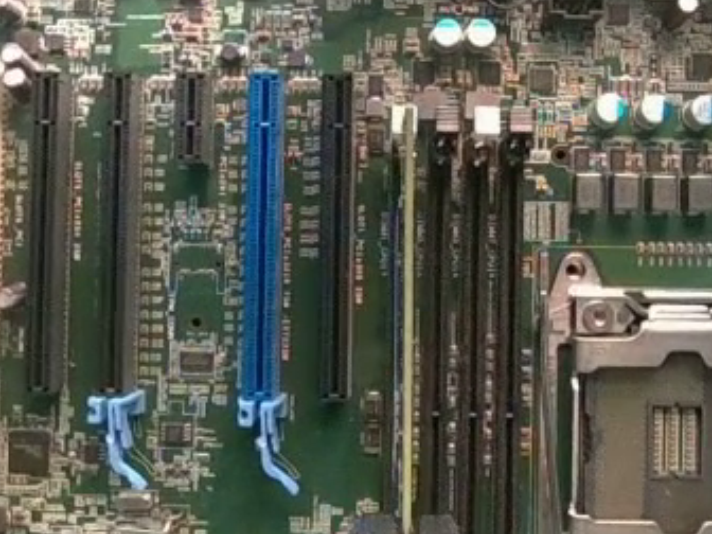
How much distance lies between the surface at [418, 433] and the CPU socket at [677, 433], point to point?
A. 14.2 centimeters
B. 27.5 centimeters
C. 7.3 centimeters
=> C.
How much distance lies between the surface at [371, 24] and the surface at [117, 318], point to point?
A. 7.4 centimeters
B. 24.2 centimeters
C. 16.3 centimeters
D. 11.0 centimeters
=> D.
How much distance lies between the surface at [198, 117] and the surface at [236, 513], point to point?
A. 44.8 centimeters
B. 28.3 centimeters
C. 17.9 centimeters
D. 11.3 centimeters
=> D.
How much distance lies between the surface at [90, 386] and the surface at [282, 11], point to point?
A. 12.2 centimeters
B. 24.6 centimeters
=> A.
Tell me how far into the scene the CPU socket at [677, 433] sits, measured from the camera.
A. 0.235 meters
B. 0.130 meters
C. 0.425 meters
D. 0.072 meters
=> A.
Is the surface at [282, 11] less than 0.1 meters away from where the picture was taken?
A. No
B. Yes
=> A.
